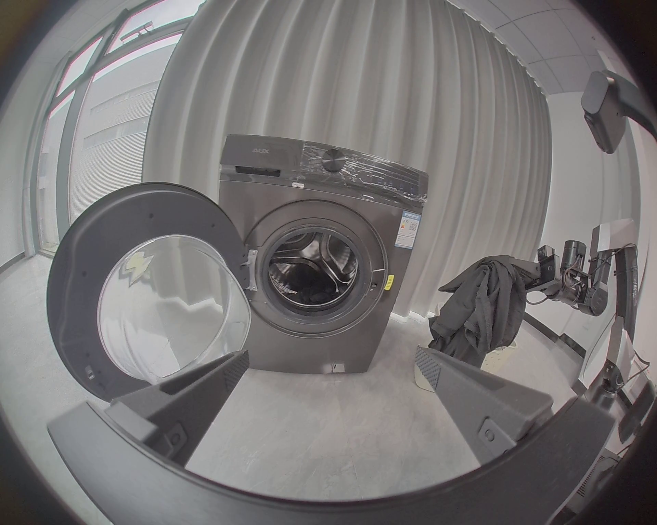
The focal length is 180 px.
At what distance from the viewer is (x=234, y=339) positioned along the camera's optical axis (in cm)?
34.6

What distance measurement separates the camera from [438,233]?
38.52 inches

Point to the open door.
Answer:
[143,287]

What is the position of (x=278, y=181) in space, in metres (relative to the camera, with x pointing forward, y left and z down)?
(0.416, 0.126, -0.203)

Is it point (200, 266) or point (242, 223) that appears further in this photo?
point (242, 223)

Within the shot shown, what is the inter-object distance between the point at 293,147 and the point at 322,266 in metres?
0.532

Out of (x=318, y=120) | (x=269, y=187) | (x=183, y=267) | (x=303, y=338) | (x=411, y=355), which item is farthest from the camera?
(x=411, y=355)

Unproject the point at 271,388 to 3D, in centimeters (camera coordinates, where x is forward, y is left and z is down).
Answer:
(58.6, 22.0, 49.0)

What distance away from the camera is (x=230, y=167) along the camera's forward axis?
38.5 cm

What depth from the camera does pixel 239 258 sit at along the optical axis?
411 mm

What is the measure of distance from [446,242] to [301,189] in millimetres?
1060

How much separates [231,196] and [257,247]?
0.156 meters

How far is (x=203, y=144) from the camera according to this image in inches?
25.53

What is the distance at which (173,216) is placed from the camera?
0.226 meters

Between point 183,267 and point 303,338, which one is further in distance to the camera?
point 303,338

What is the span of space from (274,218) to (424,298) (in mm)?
1184

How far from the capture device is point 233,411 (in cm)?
45.5

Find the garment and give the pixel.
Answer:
(479, 307)

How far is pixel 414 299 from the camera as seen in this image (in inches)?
45.39
